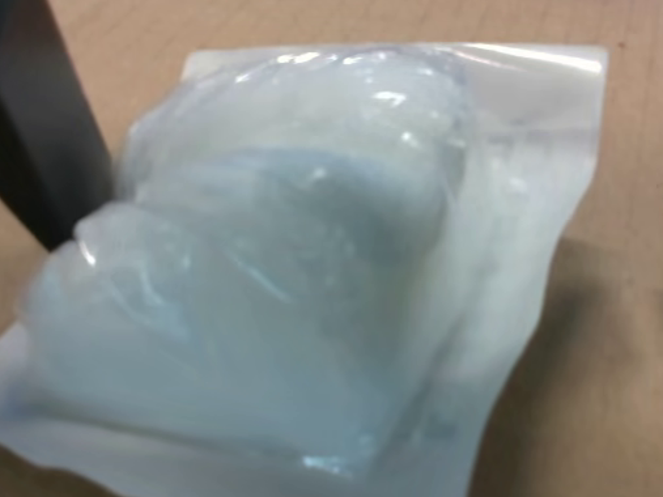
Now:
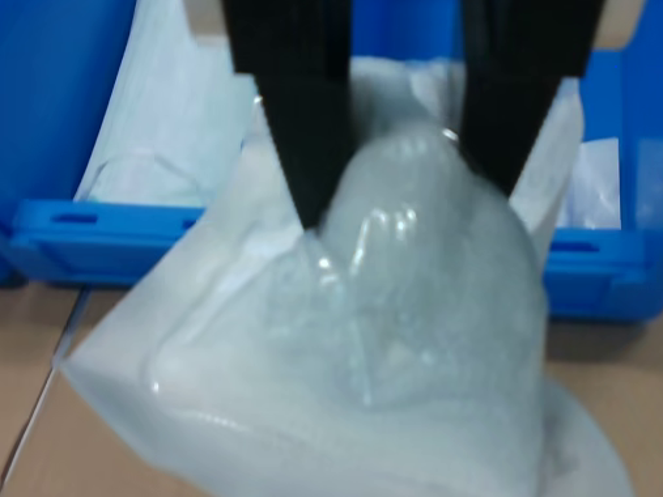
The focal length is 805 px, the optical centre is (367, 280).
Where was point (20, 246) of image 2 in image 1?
out of view
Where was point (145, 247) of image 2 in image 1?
out of view
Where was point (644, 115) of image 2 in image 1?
out of view
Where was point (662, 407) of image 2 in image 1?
out of view
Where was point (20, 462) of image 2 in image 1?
out of view
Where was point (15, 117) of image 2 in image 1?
out of view
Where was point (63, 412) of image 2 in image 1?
out of view
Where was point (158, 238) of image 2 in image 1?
out of view
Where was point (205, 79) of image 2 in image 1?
out of view
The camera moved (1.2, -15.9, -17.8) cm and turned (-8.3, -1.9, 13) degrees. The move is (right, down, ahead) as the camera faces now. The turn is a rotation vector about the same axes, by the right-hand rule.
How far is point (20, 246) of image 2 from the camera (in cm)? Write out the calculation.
In image 1: out of view, so can't triangulate
Depth ≈ 36.7 cm
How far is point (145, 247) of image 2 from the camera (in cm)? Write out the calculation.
In image 1: out of view, so can't triangulate
Depth ≈ 35.8 cm
